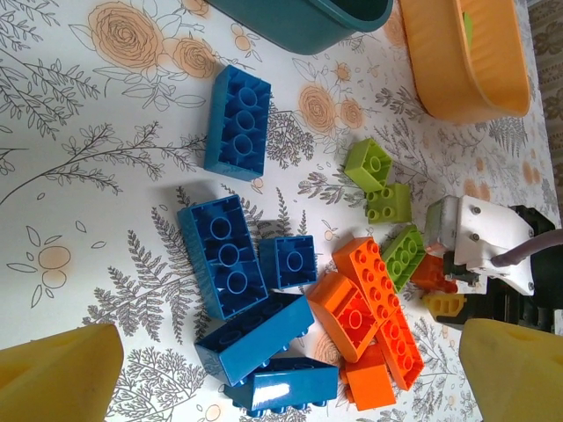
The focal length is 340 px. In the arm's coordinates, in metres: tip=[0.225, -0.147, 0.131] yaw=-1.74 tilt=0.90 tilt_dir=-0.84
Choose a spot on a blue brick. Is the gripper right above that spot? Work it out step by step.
Blue brick: pixel (244, 343)
Spot straight below the gripper: (157, 311)
Offset right in the picture ≈ 0.037 m
Offset up in the picture ≈ -0.017 m
Picture right, in the arm's axes = (cos(yaw), sin(yaw)) = (cos(-1.74), sin(-1.74)) = (-0.168, -0.986)
Picture up, in the arm's axes = (-sin(yaw), cos(yaw)) = (0.986, -0.168)
Move = offset right * picture right + offset up * picture up = 0.037 * (-0.168, -0.986) + (-0.017) * (0.986, -0.168) = (-0.023, -0.034) m
Goal = tip + move = (0.225, -0.147) + (-0.023, -0.034) = (0.202, -0.181) m
Distance to move = sqrt((-0.023)^2 + (-0.034)^2) = 0.041 m
Lined up (within 0.02 m)? 0.041 >= 0.02, so no
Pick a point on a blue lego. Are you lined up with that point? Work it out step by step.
Blue lego: pixel (235, 151)
Spot straight below the gripper: (157, 311)
Offset right in the picture ≈ 0.033 m
Offset up in the picture ≈ 0.091 m
Picture right, in the arm's axes = (cos(yaw), sin(yaw)) = (cos(-1.74), sin(-1.74)) = (-0.168, -0.986)
Picture up, in the arm's axes = (-sin(yaw), cos(yaw)) = (0.986, -0.168)
Move = offset right * picture right + offset up * picture up = 0.033 * (-0.168, -0.986) + 0.091 * (0.986, -0.168) = (0.084, -0.048) m
Goal = tip + move = (0.225, -0.147) + (0.084, -0.048) = (0.309, -0.195) m
Distance to move = sqrt(0.084^2 + (-0.048)^2) = 0.097 m
Lined up (within 0.02 m)? 0.097 >= 0.02, so no
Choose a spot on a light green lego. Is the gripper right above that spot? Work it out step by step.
Light green lego: pixel (368, 164)
Spot straight below the gripper: (157, 311)
Offset right in the picture ≈ 0.156 m
Offset up in the picture ≈ 0.108 m
Picture right, in the arm's axes = (cos(yaw), sin(yaw)) = (cos(-1.74), sin(-1.74)) = (-0.168, -0.986)
Picture up, in the arm's axes = (-sin(yaw), cos(yaw)) = (0.986, -0.168)
Move = offset right * picture right + offset up * picture up = 0.156 * (-0.168, -0.986) + 0.108 * (0.986, -0.168) = (0.080, -0.172) m
Goal = tip + move = (0.225, -0.147) + (0.080, -0.172) = (0.305, -0.319) m
Distance to move = sqrt(0.080^2 + (-0.172)^2) = 0.190 m
Lined up (within 0.02 m)? 0.190 >= 0.02, so no
